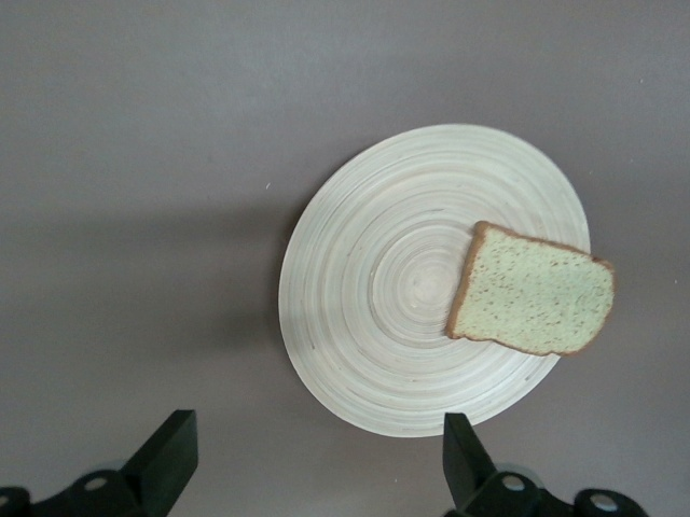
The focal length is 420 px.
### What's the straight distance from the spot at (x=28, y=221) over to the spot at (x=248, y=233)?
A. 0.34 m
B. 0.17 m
B

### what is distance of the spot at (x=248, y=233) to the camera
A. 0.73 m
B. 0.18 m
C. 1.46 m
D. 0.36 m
D

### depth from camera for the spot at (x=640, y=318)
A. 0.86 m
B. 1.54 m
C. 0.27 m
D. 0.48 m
D

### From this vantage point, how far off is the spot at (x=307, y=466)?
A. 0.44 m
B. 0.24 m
A

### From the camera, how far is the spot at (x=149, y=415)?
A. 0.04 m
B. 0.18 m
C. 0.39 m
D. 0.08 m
C

